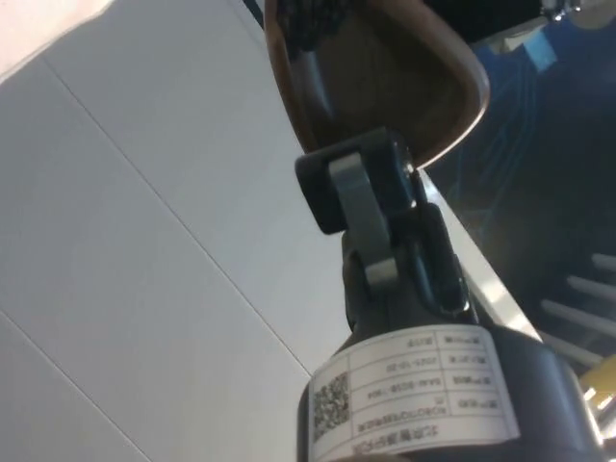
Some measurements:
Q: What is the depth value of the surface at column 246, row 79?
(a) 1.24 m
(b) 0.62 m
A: (a) 1.24 m
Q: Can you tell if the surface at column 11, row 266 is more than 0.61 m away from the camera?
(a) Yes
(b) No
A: (a) Yes
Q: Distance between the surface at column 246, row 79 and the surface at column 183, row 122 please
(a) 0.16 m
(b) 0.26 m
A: (a) 0.16 m
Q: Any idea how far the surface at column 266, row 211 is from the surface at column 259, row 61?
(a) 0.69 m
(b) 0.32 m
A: (b) 0.32 m
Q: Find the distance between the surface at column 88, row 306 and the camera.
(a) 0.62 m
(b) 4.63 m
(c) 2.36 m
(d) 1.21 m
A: (d) 1.21 m
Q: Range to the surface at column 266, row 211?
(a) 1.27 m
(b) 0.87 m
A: (a) 1.27 m
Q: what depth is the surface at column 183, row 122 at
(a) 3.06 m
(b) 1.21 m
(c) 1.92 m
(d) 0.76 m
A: (b) 1.21 m
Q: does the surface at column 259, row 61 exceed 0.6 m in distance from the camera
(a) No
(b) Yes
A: (b) Yes
